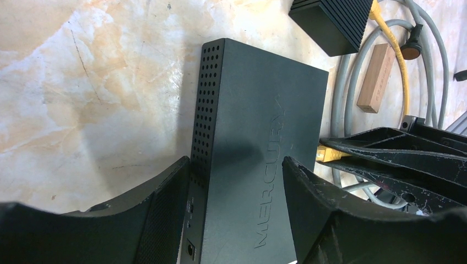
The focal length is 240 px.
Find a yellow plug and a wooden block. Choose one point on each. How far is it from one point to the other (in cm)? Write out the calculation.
Yellow plug: at (328, 155), depth ~ 21.8 cm
Wooden block: at (381, 60), depth ~ 26.1 cm
Gap across the image ~ 12.6 cm
Depth gap = 26.1 - 21.8 = 4.3 cm
Distance = sqrt(gap across the image**2 + depth gap**2) = sqrt(12.6**2 + 4.3**2) = 13.3 cm
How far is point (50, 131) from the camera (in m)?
0.109
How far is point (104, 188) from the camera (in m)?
0.126
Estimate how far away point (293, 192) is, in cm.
12.2
